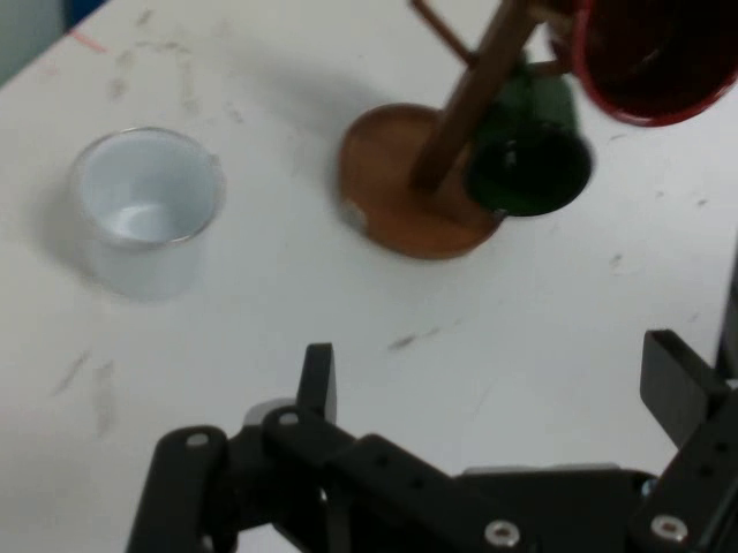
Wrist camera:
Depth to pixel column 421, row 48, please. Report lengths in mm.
663 mm
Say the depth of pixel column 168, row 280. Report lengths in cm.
46.1 cm
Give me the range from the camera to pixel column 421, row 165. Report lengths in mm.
543 mm
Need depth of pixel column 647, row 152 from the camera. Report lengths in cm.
68.5 cm
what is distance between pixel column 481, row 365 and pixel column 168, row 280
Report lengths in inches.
9.1 in
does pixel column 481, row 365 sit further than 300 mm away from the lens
yes
